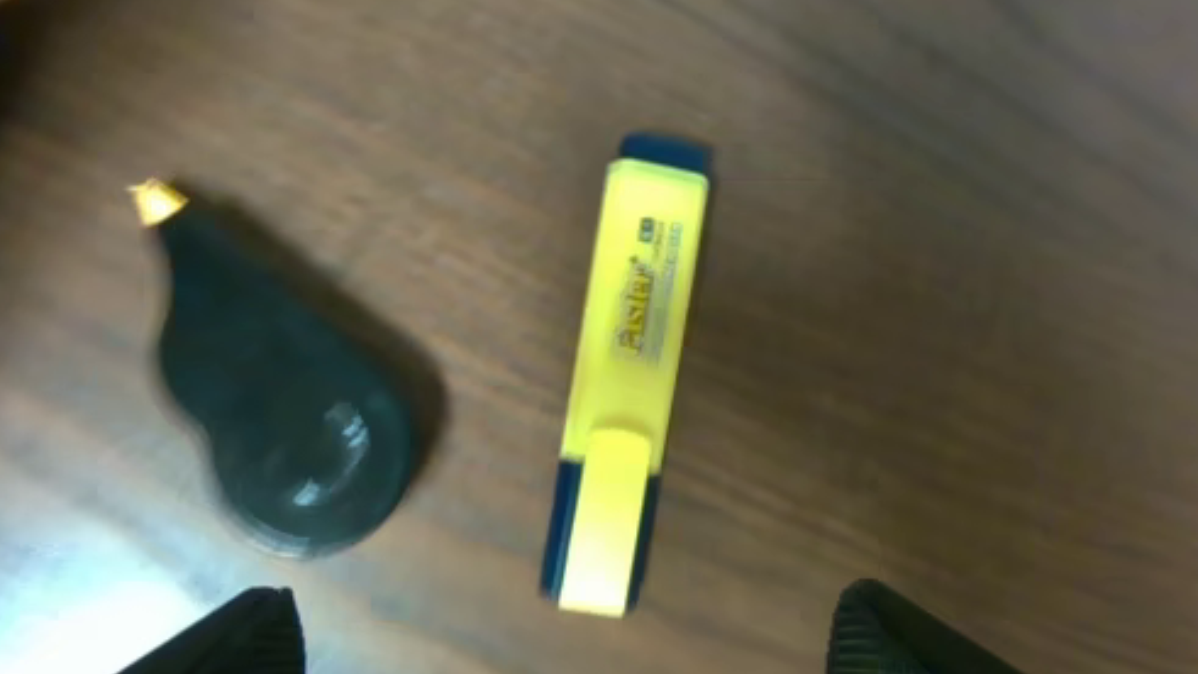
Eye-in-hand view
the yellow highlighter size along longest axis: 0.12 m
